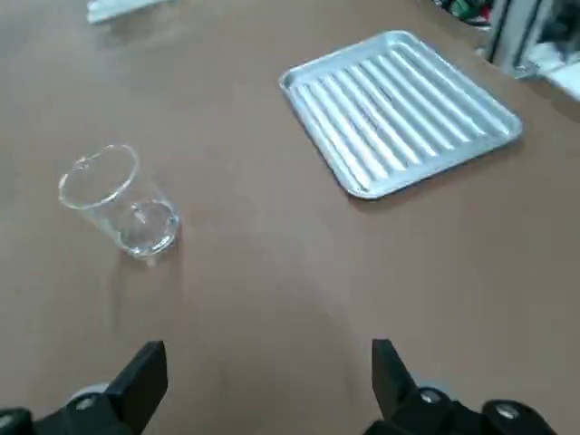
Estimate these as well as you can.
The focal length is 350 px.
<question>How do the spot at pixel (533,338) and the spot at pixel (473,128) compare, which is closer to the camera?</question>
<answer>the spot at pixel (533,338)</answer>
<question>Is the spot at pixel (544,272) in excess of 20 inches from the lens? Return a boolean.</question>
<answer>false</answer>
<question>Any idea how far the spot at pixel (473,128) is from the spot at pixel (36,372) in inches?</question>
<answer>approximately 19.9 inches</answer>
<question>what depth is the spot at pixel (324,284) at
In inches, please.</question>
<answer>approximately 12.6 inches</answer>
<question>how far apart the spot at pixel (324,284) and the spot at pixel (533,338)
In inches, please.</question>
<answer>approximately 6.5 inches</answer>
